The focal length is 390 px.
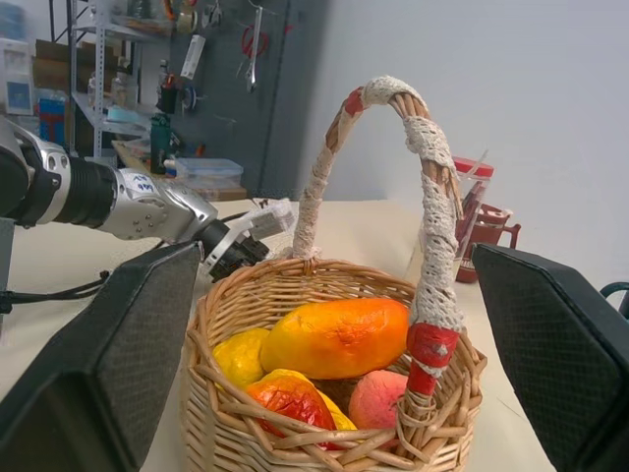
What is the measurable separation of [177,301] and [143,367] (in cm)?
1.9

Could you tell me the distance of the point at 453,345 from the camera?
0.558ft

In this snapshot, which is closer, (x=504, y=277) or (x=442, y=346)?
(x=504, y=277)

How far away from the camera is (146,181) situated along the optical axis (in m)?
0.342

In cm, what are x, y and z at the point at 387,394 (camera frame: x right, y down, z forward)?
(5.4, 11.0, 26.8)

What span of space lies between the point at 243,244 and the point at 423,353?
246 millimetres

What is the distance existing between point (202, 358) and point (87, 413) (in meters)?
0.164

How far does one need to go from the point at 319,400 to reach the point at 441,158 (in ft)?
0.458

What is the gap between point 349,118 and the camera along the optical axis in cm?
26.5

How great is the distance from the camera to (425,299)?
17.3 cm

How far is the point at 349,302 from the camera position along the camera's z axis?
0.295 meters

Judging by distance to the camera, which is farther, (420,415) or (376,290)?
(376,290)

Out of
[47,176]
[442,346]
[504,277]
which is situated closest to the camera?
[504,277]

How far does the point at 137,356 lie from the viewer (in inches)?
2.51

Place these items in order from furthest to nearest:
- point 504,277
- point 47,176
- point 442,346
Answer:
point 47,176 → point 442,346 → point 504,277

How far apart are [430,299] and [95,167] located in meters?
0.275

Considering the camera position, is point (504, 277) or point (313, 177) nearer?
point (504, 277)

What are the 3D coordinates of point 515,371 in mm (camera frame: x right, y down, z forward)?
(41, 27, 78)

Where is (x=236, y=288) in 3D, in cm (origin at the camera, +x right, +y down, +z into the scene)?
(-5.6, 4.1, 30.1)

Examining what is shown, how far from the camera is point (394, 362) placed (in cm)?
30.1

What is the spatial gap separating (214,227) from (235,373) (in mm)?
153

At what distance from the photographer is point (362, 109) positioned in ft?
0.838

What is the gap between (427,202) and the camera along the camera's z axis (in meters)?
0.175
